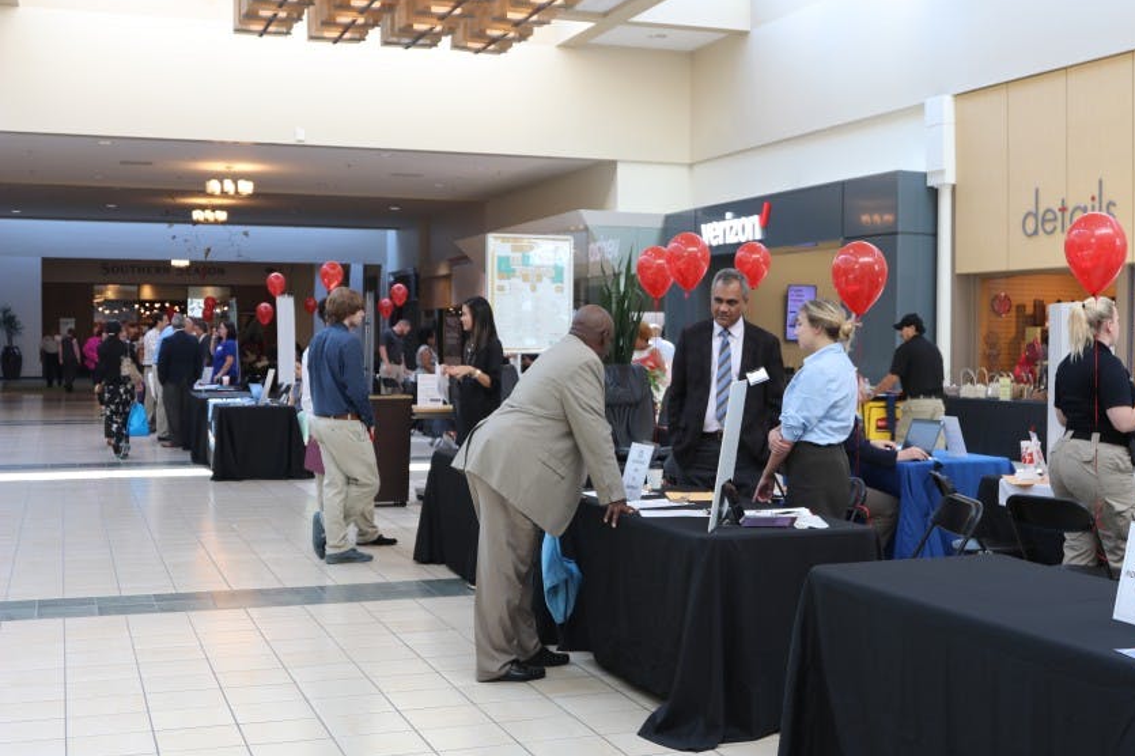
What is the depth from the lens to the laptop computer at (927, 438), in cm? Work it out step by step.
Edges: (904, 439), (945, 439)
Physical span parallel to the image plane ≈ 22.9 cm
Span in the image = 945 - 904 = 41 px
Focal length ≈ 1400 px
Depth = focal length * physical span / span in the image = 1400 * 22.9 / 41 = 782.0 cm
